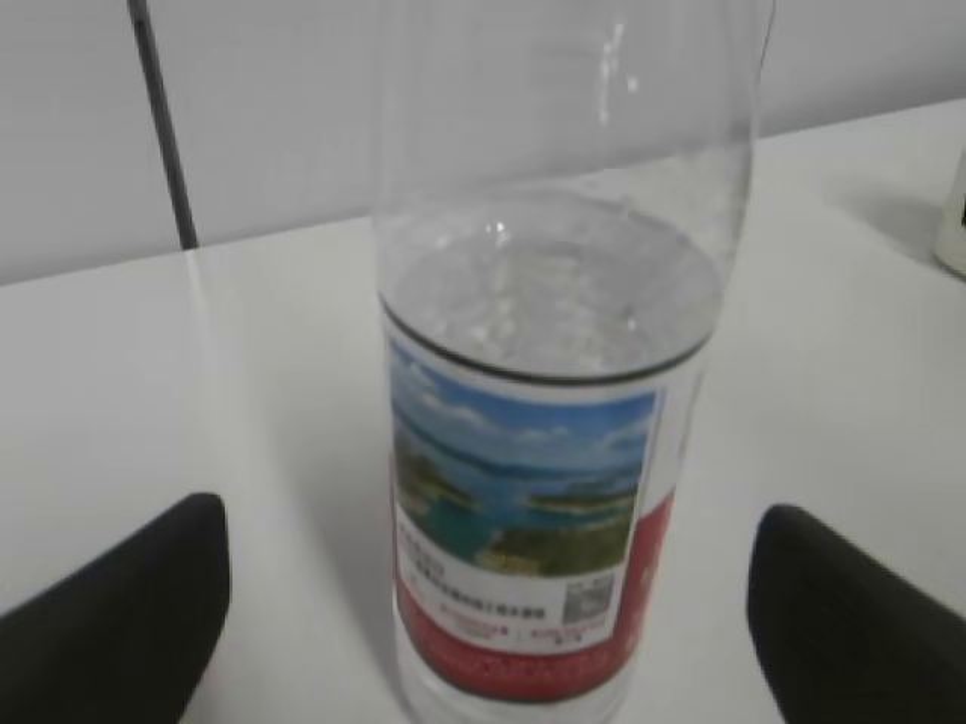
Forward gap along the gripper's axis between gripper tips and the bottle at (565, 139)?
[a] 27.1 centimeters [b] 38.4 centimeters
b
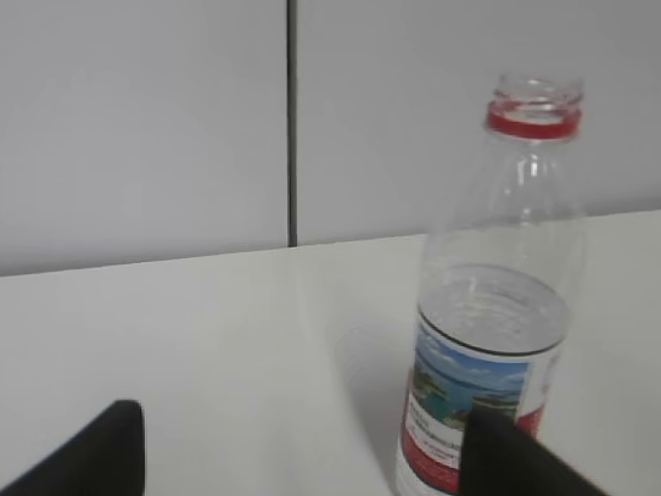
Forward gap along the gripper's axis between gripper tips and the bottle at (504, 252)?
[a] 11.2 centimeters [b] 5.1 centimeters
a
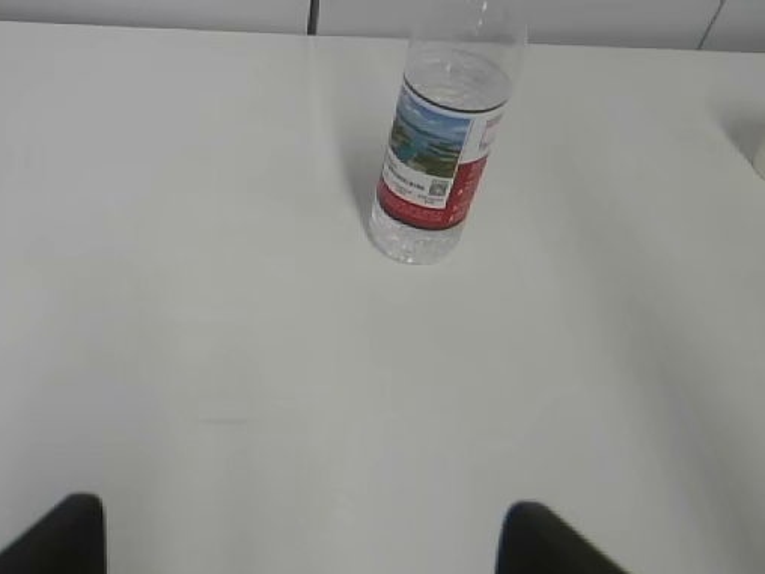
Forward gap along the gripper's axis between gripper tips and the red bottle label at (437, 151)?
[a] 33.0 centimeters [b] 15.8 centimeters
a
